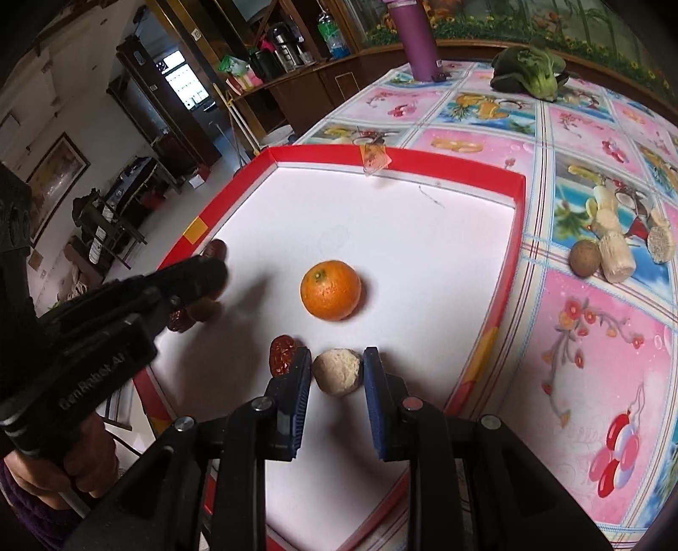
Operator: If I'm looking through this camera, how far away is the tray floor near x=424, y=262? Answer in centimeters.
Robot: 14.9 centimeters
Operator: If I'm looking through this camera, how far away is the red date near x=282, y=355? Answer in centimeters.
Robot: 13.0 centimeters
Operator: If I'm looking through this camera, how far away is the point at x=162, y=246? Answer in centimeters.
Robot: 221.0 centimeters
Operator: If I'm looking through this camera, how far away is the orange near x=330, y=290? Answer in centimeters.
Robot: 12.8 centimeters
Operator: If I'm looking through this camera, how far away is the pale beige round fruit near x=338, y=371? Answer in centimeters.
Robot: 11.3 centimeters
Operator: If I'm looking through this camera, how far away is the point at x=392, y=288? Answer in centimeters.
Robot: 14.7 centimeters
